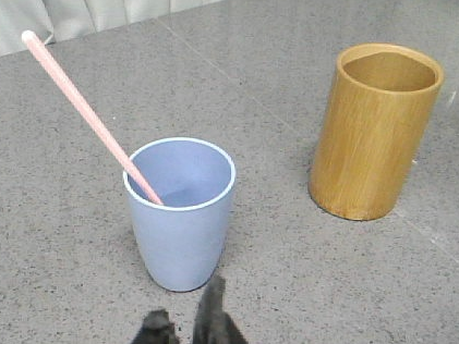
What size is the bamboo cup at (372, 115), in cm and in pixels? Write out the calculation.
Physical size ≈ 15.0 cm
Edges: (335, 215), (398, 46)
Size in pixels = √((398 - 335)² + (215 - 46)²) = 180 px
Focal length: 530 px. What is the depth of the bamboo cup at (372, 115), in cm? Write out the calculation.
Distance from the camera = focal length × physical size / size in pixels = 530 × 15.0 / 180 = 44.2 cm
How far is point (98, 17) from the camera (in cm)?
73.8
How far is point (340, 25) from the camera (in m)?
0.76
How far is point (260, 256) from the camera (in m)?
0.46
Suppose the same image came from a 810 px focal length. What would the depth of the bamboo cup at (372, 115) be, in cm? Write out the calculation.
Distance from the camera = focal length × physical size / size in pixels = 810 × 15.0 / 180 = 67.5 cm
